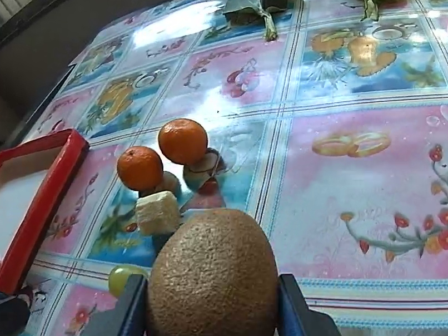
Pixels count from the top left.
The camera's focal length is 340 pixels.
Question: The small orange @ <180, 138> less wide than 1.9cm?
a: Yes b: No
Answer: b

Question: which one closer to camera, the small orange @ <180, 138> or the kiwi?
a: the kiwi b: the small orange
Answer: a

